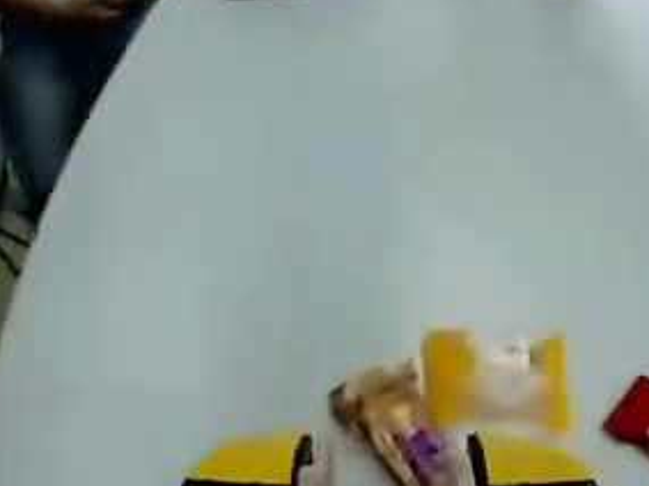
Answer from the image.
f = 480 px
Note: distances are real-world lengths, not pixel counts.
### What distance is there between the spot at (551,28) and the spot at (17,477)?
52 centimeters or so.

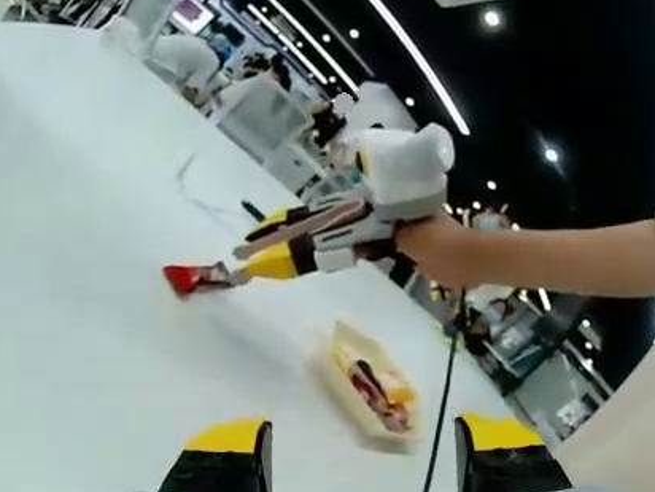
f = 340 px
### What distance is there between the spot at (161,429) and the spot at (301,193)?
299 centimeters or so.

